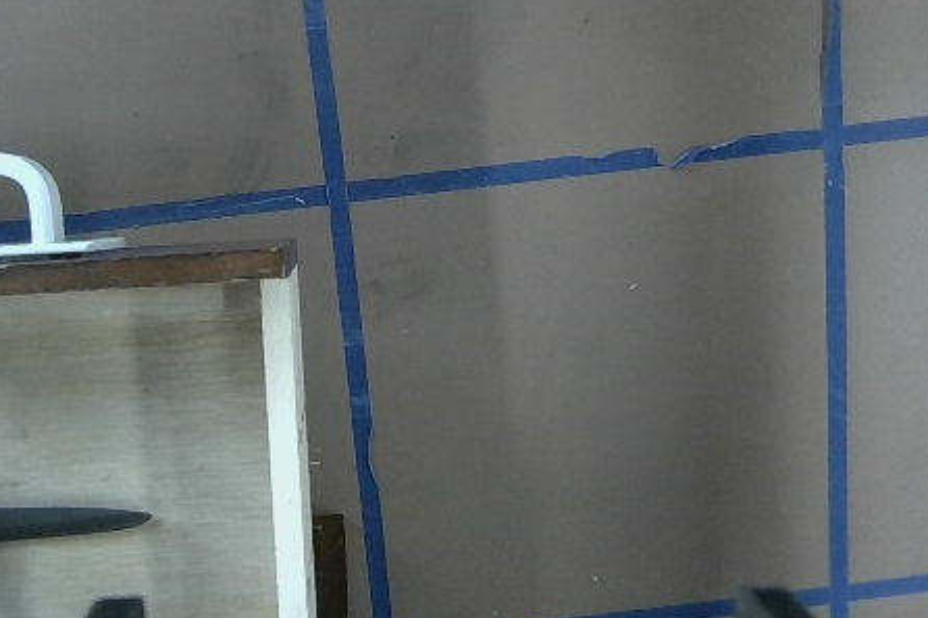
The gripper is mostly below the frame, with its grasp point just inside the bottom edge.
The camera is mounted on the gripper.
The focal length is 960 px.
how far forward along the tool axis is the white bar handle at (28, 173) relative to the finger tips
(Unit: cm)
15.5
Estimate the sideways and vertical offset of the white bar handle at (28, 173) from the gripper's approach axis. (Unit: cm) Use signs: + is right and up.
(-11.9, 7.2)
